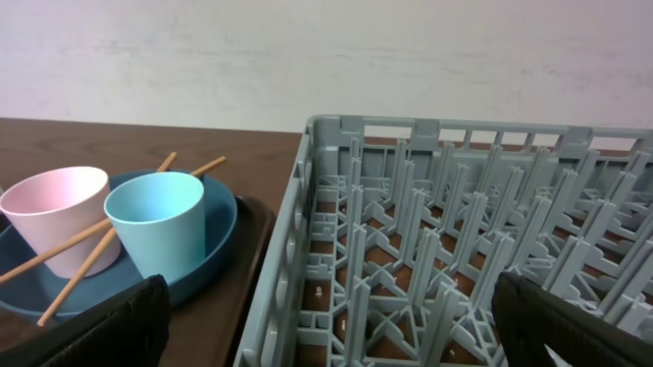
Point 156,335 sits 8.8 cm from the camera.
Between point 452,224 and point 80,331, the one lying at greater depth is point 452,224.
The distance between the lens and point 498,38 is 51.0 cm.
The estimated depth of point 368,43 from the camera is 52.9 cm.
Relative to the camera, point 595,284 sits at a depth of 31.3 cm.
